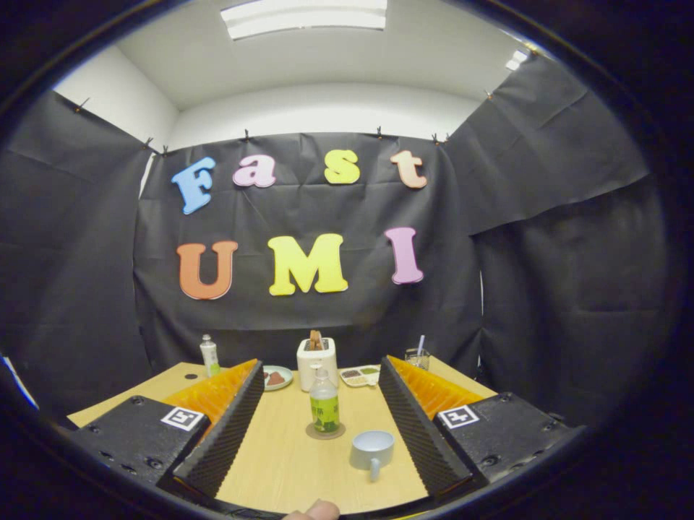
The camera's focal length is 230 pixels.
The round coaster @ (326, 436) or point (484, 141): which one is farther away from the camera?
Point (484, 141)
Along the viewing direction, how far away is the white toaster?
~61.4 centimetres
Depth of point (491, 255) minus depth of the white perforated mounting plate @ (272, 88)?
No white perforated mounting plate in this image
